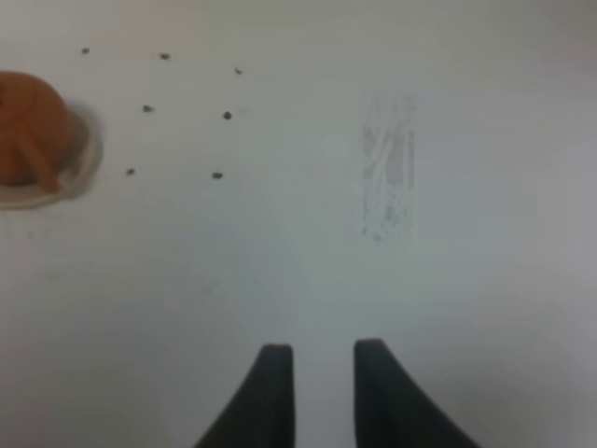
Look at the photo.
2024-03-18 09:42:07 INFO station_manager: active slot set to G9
Need depth of the spot at 29,126 from the camera. Round it.
Answer: 16 in
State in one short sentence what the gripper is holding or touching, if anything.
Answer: The gripper doesn't appear to be holding anything.
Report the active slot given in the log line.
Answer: G9
distance camera the surface at 244,316
Round it.
Answer: 15 in
Is the surface at 111,174 or is the surface at 218,357 the farther one from the camera?
Answer: the surface at 111,174
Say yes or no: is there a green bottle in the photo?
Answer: No, there isn't.
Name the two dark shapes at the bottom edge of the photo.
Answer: The gripper's fingers
Which of the surface at 325,47 and the surface at 69,152 is at the front, depth-wise?
Answer: the surface at 69,152
